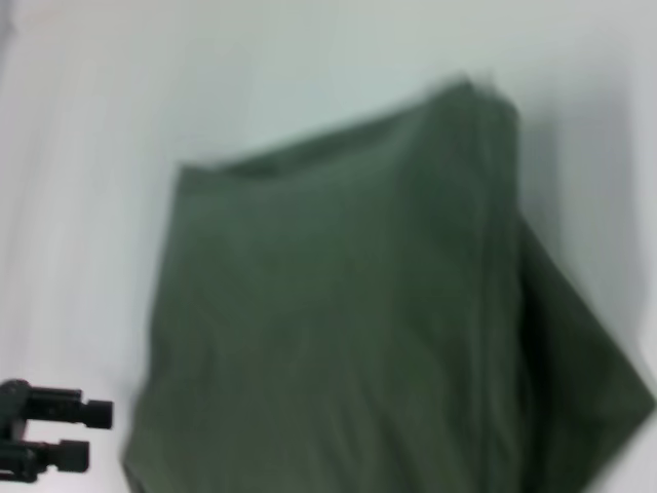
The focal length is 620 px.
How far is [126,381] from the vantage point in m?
0.49

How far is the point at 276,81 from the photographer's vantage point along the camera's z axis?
0.44m

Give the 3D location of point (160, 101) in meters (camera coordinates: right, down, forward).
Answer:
(-0.149, -0.128, 0.539)

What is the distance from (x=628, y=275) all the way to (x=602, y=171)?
0.05 meters

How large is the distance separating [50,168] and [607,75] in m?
0.57

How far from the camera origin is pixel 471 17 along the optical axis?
33.1cm

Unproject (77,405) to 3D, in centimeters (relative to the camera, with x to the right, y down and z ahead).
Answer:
(-18.0, 10.9, 44.0)

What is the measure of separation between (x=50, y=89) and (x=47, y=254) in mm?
200

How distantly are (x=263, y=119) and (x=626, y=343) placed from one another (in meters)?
0.28

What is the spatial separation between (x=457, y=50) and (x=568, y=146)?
91 millimetres

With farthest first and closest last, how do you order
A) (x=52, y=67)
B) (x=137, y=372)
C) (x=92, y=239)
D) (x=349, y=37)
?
(x=52, y=67)
(x=92, y=239)
(x=137, y=372)
(x=349, y=37)

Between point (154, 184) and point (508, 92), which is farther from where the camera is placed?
point (154, 184)

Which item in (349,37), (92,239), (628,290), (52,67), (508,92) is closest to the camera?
(628,290)

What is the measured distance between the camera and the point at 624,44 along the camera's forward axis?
0.879 ft

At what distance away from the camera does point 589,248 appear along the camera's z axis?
0.863ft

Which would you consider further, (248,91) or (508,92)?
(248,91)

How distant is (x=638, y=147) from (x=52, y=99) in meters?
0.63

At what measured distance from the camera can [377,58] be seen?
1.230ft

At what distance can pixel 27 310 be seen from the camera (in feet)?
2.09

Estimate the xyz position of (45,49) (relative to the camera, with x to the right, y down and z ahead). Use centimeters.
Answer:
(-33.7, -23.4, 73.5)

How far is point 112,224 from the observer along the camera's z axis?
21.81 inches

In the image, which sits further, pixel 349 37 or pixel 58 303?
pixel 58 303

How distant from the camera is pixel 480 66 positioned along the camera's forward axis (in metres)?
0.32
